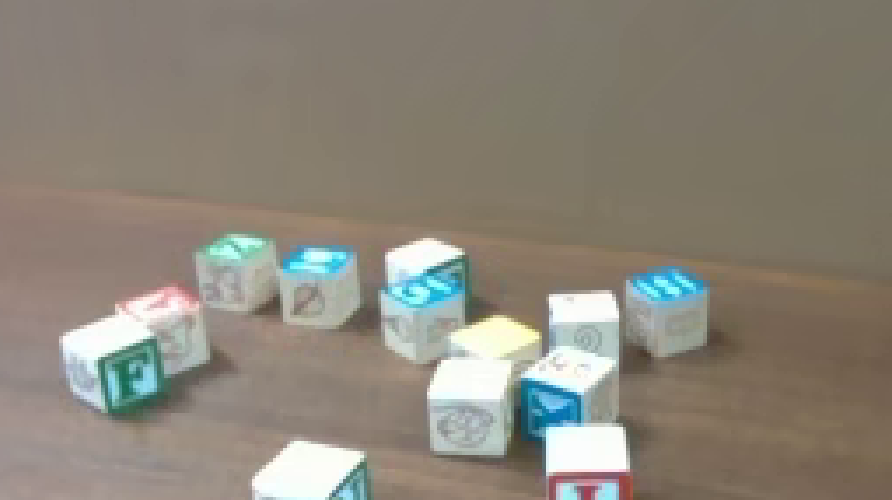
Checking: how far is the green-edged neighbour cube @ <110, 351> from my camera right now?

about 19.2 in

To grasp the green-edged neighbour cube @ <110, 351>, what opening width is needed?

about 1.5 in

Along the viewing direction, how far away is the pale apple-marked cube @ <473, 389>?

about 18.0 in

